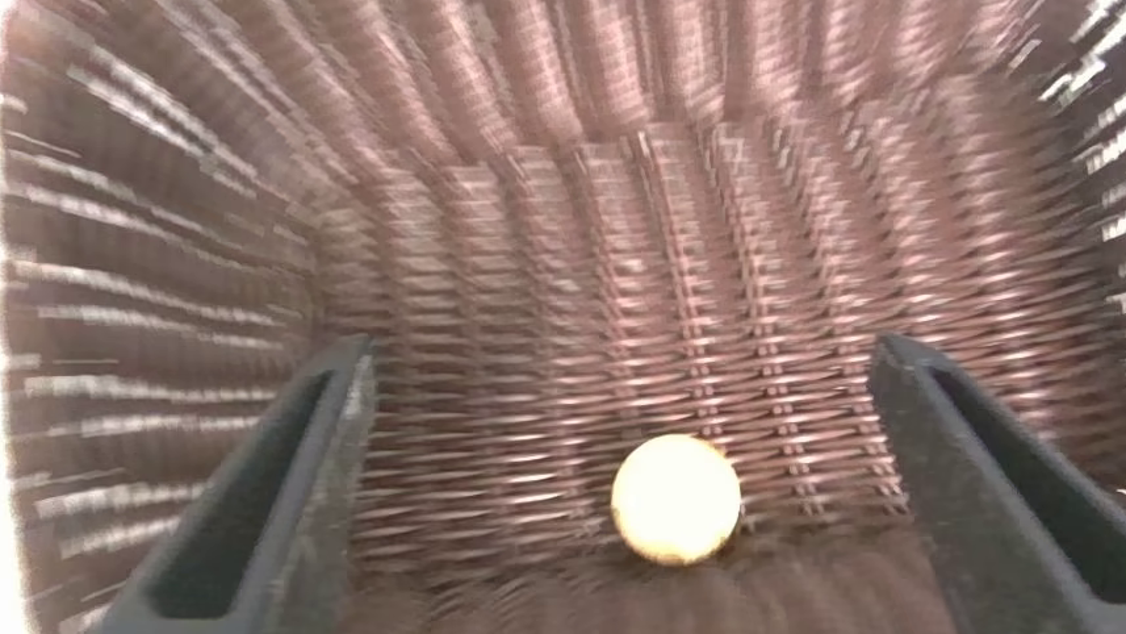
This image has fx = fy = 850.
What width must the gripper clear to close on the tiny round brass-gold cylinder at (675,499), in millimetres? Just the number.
39
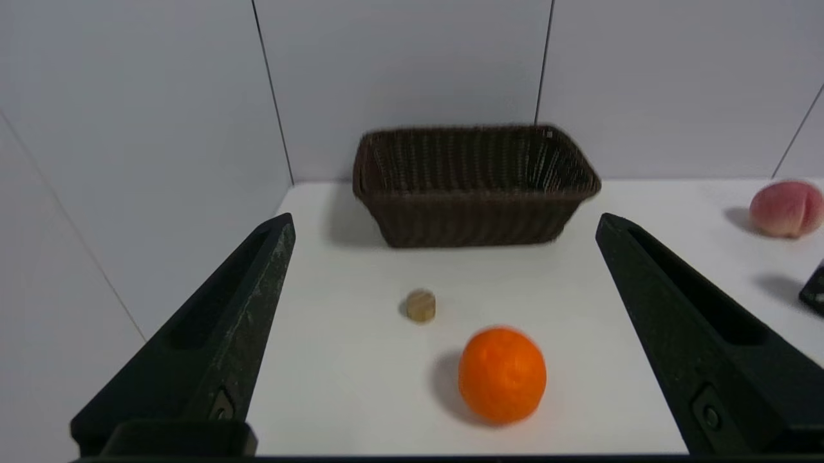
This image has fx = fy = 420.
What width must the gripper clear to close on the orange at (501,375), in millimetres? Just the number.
70
